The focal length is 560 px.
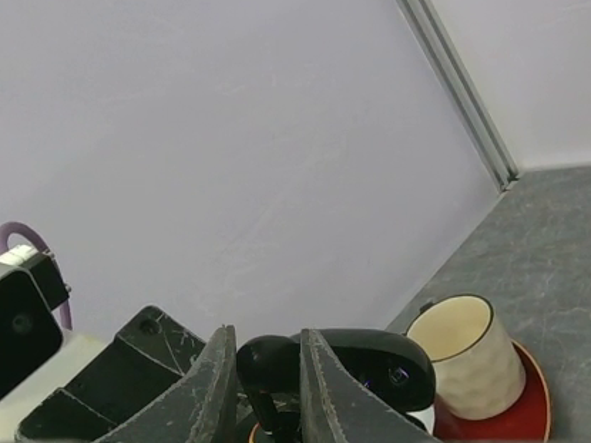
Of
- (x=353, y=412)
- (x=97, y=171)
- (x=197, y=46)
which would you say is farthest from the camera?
(x=197, y=46)

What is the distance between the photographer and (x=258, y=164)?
730 mm

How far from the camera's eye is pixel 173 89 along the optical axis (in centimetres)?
67.6

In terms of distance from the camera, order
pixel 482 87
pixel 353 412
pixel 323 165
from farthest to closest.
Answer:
1. pixel 482 87
2. pixel 323 165
3. pixel 353 412

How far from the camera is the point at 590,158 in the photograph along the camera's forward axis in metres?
0.801

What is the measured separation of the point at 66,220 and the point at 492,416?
48.6 centimetres

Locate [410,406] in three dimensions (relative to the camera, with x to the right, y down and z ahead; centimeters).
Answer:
(3.1, 5.0, 14.8)

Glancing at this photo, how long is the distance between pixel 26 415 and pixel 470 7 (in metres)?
0.776

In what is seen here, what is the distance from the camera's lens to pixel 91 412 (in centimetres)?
18.2

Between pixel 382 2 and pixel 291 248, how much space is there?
0.379m

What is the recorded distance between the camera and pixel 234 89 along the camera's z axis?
0.714 meters

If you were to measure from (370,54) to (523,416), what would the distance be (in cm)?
53.4

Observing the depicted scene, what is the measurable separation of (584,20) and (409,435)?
2.445 ft

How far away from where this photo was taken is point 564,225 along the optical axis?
0.692 metres

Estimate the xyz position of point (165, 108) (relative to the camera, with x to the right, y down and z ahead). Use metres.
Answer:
(-0.155, -0.134, 0.672)

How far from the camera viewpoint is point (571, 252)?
641 millimetres

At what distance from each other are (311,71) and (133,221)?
0.314 metres

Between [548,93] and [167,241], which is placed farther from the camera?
[548,93]

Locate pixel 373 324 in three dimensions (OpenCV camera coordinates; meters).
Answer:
(0.115, 0.152, 0.818)

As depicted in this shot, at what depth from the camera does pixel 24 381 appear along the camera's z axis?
0.206m

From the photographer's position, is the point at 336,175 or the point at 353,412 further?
the point at 336,175

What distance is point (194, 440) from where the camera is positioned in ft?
0.248

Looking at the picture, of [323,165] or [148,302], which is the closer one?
[148,302]
